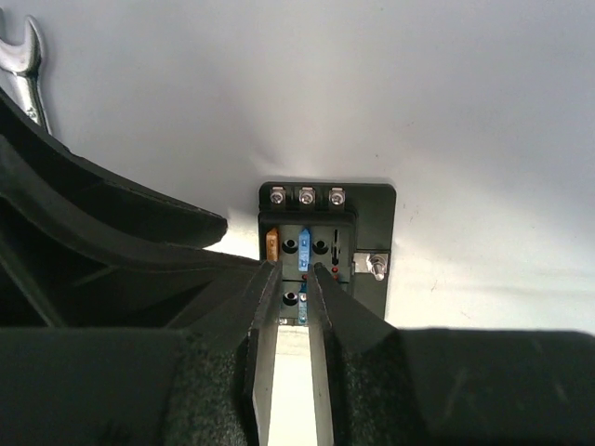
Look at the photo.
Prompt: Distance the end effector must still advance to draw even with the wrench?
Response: Approximately 9.3 cm

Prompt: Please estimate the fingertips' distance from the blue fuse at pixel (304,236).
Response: Approximately 3.2 cm

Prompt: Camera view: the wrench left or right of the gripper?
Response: Left

